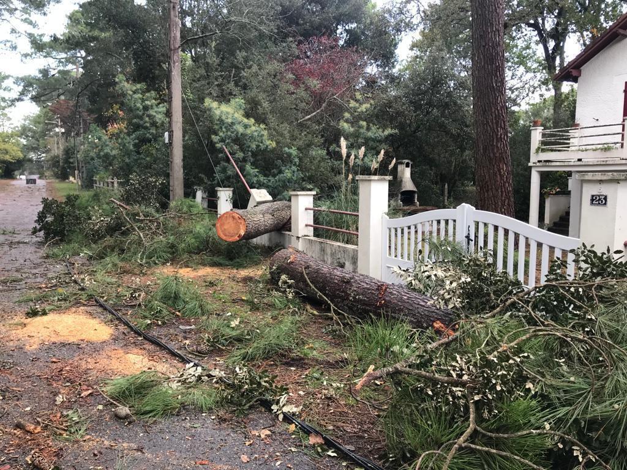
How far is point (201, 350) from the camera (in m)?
4.629
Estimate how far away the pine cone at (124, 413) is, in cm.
324.4
